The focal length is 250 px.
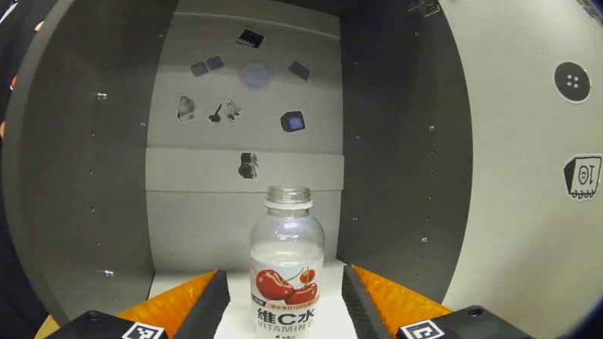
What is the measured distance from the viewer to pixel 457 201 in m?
0.235

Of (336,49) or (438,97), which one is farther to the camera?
(336,49)

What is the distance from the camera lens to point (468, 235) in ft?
0.695

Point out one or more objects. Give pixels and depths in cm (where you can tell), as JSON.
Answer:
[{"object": "cabinet", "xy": [247, 219], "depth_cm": 38.6}, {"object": "bottle", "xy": [286, 265], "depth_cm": 17.3}, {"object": "open door", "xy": [520, 205]}]

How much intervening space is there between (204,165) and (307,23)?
0.402 meters

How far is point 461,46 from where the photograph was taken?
8.20 inches

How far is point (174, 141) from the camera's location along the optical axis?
1.137 ft

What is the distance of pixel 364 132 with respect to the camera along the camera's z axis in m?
0.406

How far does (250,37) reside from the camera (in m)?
0.398

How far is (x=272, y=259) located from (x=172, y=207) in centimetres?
24.2

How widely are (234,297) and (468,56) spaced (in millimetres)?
468

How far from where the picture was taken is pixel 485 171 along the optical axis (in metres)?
0.199

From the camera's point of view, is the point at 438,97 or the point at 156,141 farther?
the point at 156,141

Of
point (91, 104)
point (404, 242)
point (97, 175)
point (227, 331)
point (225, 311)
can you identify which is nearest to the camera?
point (91, 104)

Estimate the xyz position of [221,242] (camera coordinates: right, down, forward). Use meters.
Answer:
(-0.129, 0.137, 0.369)

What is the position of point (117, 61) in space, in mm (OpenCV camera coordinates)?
(-173, -117, 162)

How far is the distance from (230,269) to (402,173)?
32.5 cm

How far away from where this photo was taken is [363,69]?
1.323ft
